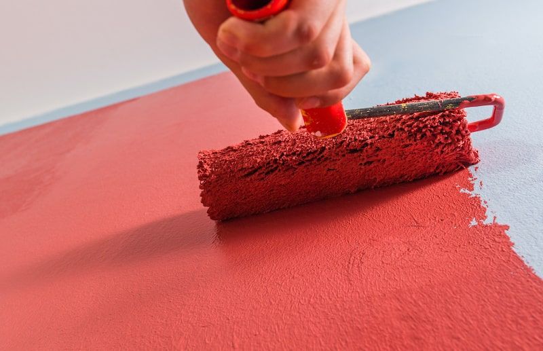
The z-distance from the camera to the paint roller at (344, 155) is 20.9 inches.
